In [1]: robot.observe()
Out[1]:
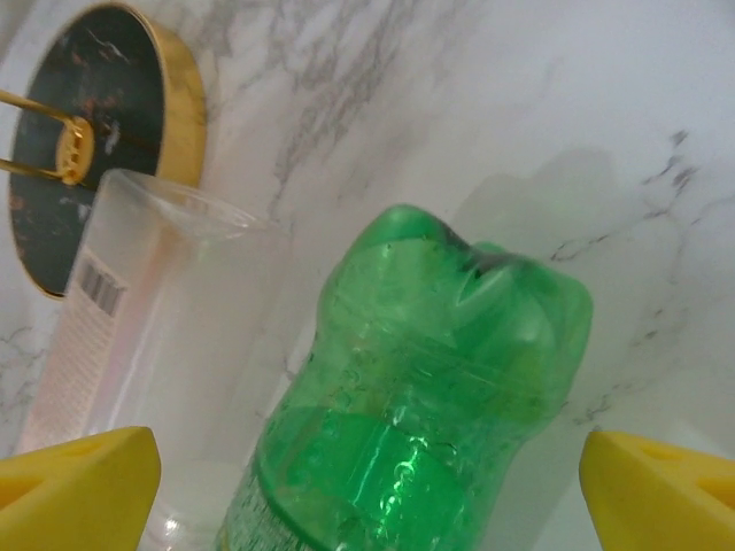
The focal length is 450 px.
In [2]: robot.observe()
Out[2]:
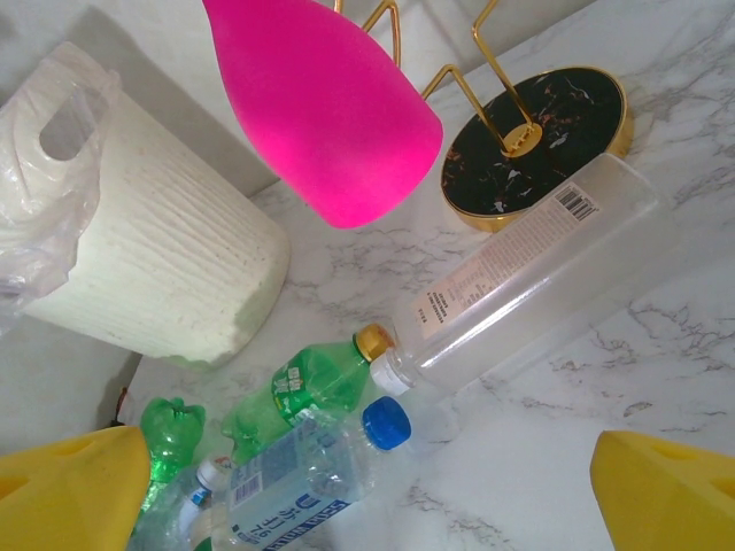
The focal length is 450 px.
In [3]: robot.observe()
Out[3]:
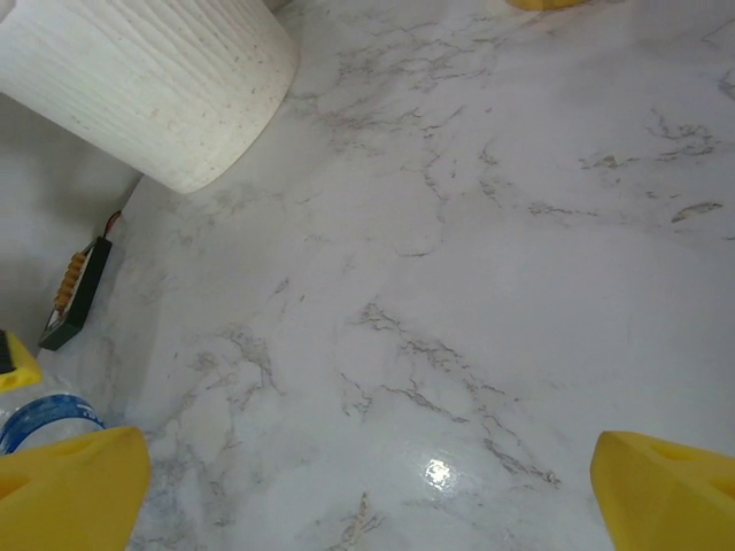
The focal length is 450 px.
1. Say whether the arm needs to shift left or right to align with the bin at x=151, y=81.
Left
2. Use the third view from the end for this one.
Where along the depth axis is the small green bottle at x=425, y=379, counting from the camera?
8.6cm
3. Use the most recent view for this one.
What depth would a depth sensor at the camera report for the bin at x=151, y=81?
38.0cm
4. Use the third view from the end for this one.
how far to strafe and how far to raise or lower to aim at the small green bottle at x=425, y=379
Right: 1.1cm, up: 1.8cm
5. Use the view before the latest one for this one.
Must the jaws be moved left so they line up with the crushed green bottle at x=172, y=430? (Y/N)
Y
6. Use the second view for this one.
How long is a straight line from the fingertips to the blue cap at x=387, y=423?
20.5cm
